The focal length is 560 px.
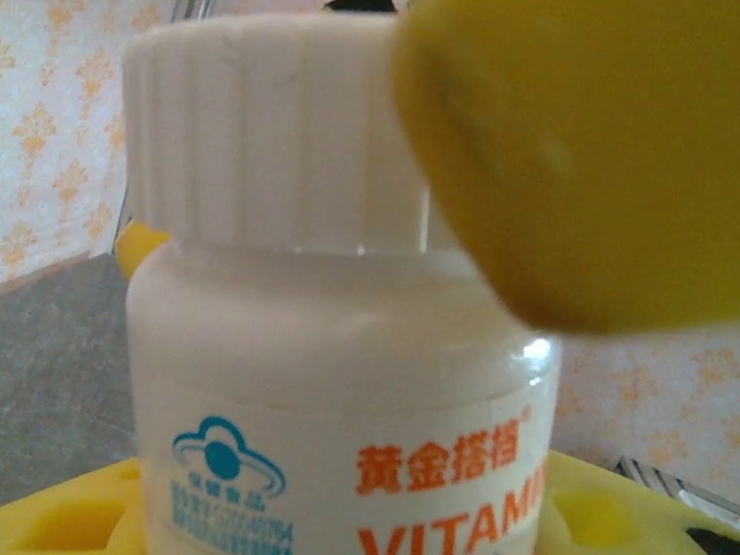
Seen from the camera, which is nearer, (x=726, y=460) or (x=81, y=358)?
(x=81, y=358)

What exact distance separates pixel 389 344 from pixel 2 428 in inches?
17.54

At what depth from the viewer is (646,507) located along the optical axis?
77mm

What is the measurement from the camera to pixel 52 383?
45.4 centimetres

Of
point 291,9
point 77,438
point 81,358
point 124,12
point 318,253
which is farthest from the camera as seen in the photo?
point 291,9

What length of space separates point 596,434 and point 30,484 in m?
0.663

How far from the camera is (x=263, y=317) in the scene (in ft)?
0.170

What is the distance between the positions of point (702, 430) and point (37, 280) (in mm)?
819

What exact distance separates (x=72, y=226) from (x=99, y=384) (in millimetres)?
258

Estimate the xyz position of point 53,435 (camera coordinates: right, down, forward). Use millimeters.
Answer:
(-236, 118, 405)

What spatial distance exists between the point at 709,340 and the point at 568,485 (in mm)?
738

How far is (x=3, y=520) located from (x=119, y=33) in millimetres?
633

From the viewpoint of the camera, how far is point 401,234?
0.169 feet

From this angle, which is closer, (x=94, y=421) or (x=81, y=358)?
(x=94, y=421)

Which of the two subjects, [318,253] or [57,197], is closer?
[318,253]

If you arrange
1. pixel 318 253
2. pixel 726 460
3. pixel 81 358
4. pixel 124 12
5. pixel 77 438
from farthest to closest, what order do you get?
1. pixel 726 460
2. pixel 124 12
3. pixel 81 358
4. pixel 77 438
5. pixel 318 253

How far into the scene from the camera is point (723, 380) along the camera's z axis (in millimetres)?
718

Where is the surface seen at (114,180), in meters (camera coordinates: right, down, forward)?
(-0.327, -0.124, 0.695)

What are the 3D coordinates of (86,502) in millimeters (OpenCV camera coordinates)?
(-38, 30, 73)

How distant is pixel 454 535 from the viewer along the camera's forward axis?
5.7 centimetres

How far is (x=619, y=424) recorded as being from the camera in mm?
755

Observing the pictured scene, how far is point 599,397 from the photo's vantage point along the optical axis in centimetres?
74.8

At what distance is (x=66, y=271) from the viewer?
2.050 feet
